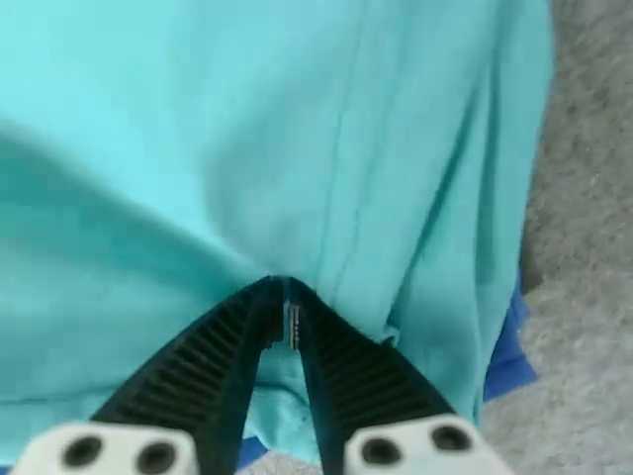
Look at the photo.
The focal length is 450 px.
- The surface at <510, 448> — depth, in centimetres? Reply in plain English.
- From the lens, the surface at <510, 448> is about 21.6 centimetres away.
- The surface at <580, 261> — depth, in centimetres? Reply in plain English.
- From the lens, the surface at <580, 261> is about 17.4 centimetres away.
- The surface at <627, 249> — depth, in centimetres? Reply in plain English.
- From the lens, the surface at <627, 249> is about 17.1 centimetres away.
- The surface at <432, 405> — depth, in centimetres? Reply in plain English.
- From the lens, the surface at <432, 405> is about 8.6 centimetres away.
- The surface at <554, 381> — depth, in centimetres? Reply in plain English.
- From the lens, the surface at <554, 381> is about 19.8 centimetres away.
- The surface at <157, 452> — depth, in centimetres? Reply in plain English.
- From the lens, the surface at <157, 452> is about 7.4 centimetres away.
